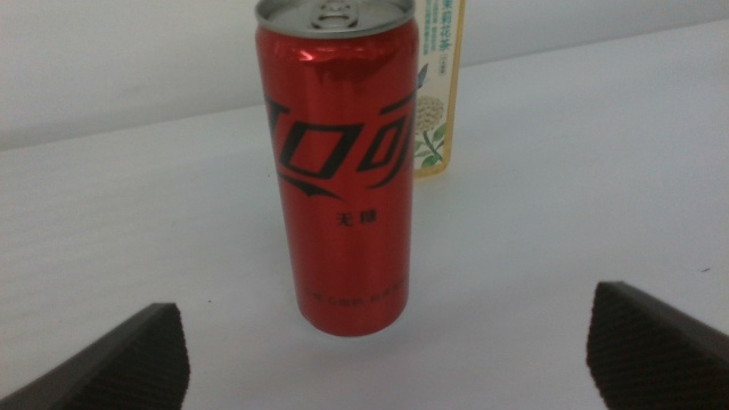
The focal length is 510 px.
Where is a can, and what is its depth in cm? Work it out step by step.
Position in the image: (338, 171)
Edges: (277, 170), (412, 160)
Size in the image = sqrt((412 - 277)^2 + (170 - 160)^2) = 135 px
Real size: about 5.4 cm
Distance = focal length * real size / size in the image = 510 * 5.4 / 135 = 20.4 cm
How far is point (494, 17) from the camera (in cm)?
54.2
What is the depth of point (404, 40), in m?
0.179
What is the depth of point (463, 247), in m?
0.306
